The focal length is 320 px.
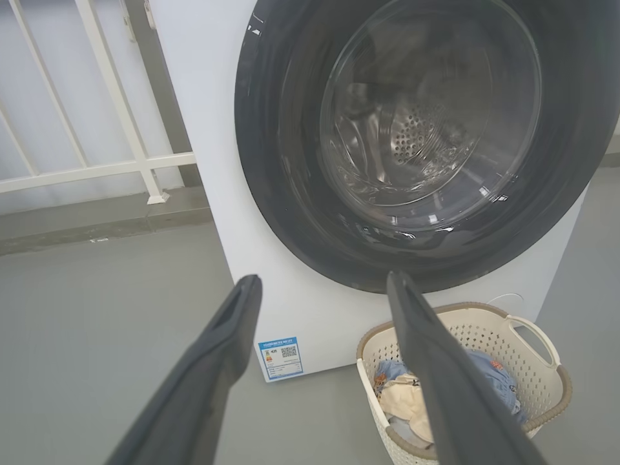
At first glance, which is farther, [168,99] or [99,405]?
[168,99]

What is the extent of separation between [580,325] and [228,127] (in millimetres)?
779

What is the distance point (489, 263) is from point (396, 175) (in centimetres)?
19.0

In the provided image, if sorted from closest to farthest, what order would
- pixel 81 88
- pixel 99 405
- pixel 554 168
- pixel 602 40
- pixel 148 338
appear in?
pixel 602 40, pixel 554 168, pixel 99 405, pixel 148 338, pixel 81 88

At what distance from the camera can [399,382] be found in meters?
0.506

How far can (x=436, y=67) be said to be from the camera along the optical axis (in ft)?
1.274

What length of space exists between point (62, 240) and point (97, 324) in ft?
1.469

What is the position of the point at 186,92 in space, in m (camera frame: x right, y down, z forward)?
(-0.125, -0.142, 0.327)

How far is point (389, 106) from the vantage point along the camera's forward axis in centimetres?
41.2

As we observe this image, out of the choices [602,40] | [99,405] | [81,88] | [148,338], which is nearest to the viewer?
[602,40]

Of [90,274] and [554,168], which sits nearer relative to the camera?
[554,168]

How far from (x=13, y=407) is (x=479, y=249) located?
34.92 inches

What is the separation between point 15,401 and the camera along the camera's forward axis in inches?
24.98

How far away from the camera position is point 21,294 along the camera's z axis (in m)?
0.923

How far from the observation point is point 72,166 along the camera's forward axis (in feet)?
3.517

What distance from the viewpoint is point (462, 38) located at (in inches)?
14.20

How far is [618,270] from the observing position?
75.1 centimetres

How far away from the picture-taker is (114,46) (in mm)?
911

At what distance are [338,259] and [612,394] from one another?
541mm

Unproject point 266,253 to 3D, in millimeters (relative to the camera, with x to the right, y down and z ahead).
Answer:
(-58, 29, 443)

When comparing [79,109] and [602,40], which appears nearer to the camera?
[602,40]

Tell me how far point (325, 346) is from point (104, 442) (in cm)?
39.9

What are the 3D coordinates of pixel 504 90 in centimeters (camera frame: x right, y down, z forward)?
(25.8, -18.9, 40.0)
